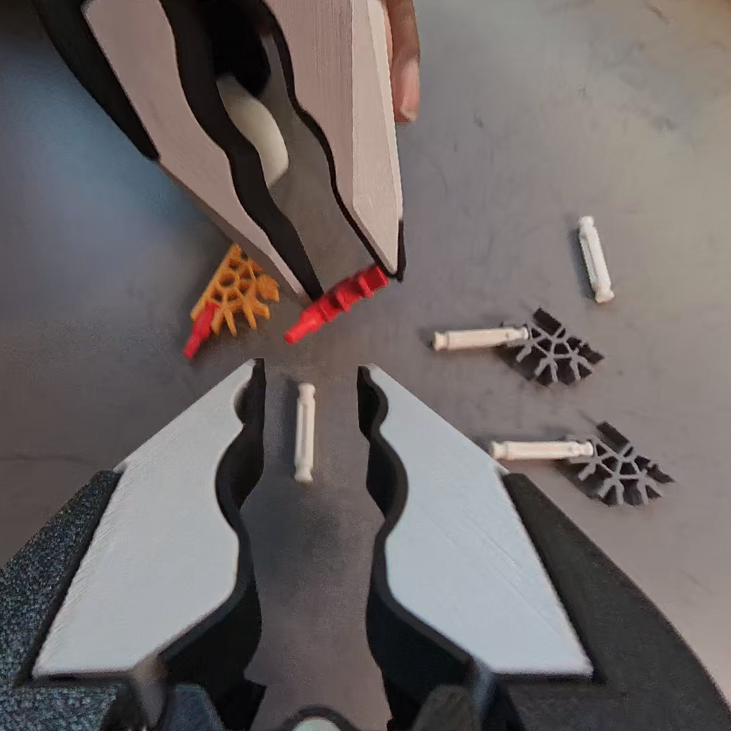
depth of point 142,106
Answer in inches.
That's 5.9 in.
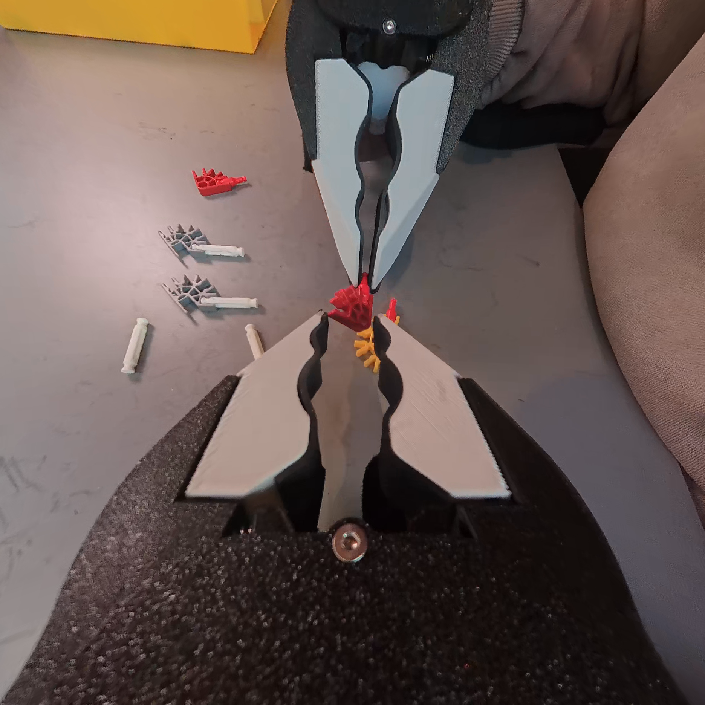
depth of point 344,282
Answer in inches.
That's 8.0 in.
